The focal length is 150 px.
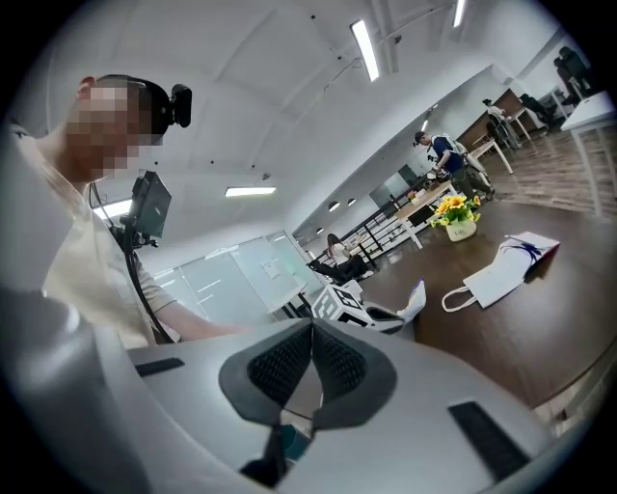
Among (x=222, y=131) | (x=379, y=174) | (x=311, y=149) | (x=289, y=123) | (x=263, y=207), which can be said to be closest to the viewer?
(x=222, y=131)

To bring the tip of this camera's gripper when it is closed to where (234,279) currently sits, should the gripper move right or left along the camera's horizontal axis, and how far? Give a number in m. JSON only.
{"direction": "left", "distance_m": 1.659}

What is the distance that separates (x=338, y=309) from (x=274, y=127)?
148.89 inches

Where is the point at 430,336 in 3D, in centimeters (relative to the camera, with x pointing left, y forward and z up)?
(-28.2, 26.0, -21.0)

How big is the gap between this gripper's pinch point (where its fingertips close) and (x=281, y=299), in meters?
3.048

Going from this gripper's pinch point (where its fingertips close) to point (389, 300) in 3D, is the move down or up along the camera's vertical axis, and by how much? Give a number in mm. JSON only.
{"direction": "down", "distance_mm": 159}

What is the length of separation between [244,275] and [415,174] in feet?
23.352

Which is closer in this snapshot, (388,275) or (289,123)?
(388,275)

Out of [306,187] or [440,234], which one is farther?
[306,187]

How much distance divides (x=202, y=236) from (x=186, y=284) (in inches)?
45.10

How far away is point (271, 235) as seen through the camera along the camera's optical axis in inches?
171.21

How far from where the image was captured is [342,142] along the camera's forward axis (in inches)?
128.77

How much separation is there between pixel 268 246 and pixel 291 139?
2940 mm

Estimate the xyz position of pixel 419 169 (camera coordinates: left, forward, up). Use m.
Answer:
(-4.393, 4.758, 3.229)

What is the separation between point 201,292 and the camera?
228.7 centimetres

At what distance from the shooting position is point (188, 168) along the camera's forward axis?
2.096 m

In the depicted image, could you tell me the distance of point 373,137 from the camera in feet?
9.551

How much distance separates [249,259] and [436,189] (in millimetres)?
4071

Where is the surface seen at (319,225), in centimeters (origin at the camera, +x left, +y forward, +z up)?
(-32.3, 652.7, 103.1)

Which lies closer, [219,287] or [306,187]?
[219,287]

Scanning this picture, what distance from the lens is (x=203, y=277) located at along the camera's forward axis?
8.054 ft

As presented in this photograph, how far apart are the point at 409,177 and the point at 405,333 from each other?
690.0 cm

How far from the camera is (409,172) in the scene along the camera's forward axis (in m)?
5.044

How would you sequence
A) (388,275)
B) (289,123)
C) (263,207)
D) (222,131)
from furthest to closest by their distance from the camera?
(263,207) → (289,123) → (222,131) → (388,275)

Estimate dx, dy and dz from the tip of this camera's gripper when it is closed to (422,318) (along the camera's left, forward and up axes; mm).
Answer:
(-316, 222, -145)

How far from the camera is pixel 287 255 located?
437.5cm

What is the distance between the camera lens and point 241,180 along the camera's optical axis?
3.175 metres
